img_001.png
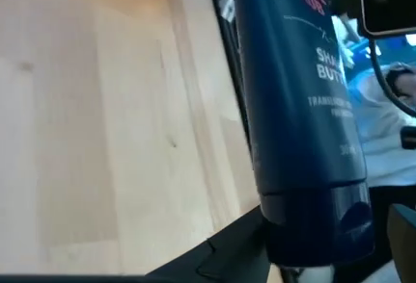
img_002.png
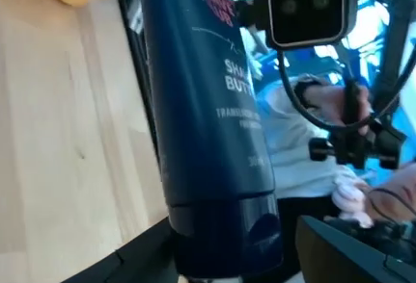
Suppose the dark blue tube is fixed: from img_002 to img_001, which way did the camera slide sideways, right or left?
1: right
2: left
2
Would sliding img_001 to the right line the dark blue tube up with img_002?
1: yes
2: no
2
